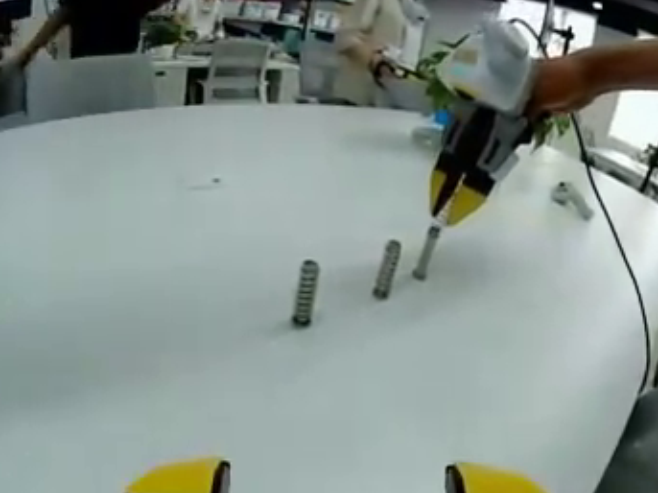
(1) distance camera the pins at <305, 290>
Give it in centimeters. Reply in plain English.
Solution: The pins at <305, 290> has a depth from the camera of 31 cm.
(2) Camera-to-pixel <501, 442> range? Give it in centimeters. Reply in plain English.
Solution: The distance from the camera to pixel <501, 442> is 25 cm.
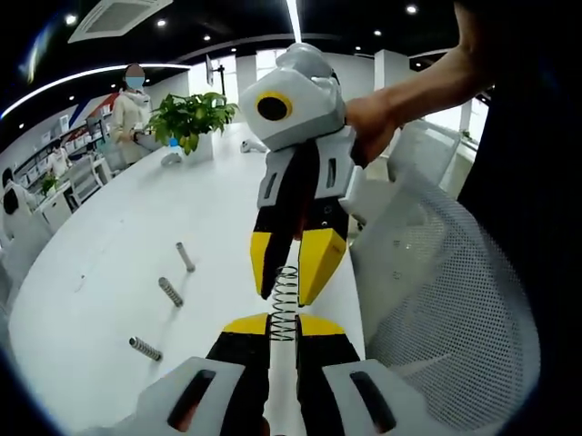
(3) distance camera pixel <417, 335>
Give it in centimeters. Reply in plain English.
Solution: Pixel <417, 335> has a depth from the camera of 18 cm.
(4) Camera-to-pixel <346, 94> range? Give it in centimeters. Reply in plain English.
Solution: The distance from the camera to pixel <346, 94> is 404 cm.
